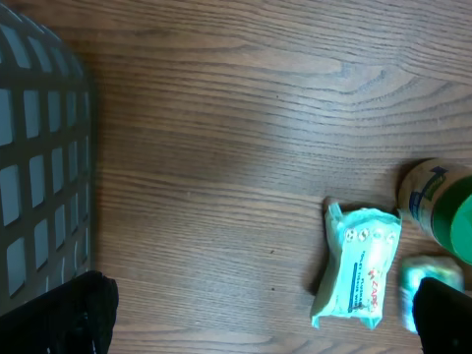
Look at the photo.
how do i move the hand so it points straight at the grey basket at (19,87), left/right and up/down Answer: left 0.111 meters, up 0.046 meters
How much more must the gripper move forward for its fingers to be level with the grey basket? Answer: 0.078 meters
